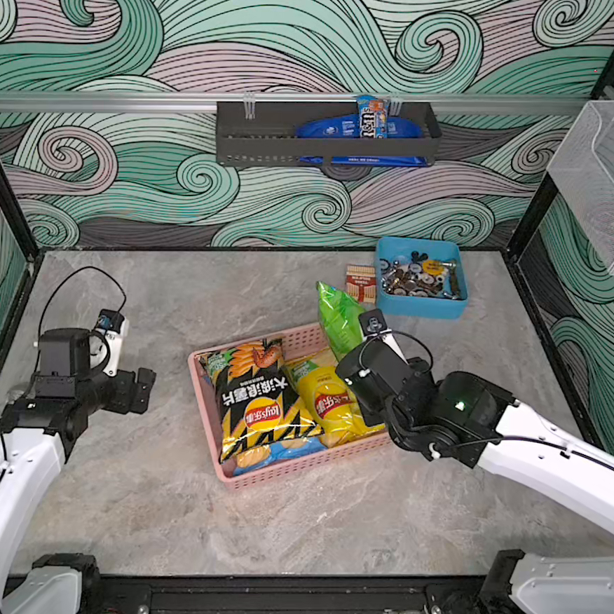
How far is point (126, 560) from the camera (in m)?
0.80
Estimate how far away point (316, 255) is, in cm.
124.1
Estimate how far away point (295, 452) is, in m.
0.86
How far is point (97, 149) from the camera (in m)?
1.07
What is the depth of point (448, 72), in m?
0.95
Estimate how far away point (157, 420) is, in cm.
95.1
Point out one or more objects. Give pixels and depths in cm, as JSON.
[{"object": "black potato chips bag", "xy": [261, 404], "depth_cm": 82.7}, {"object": "blue potato chips bag", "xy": [284, 452], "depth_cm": 86.5}, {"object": "blue cookie package", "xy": [336, 127], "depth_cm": 94.7}, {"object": "small blue snack pack", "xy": [372, 112], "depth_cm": 92.5}]
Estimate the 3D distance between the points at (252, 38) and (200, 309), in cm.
54.7
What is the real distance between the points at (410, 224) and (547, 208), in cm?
29.6
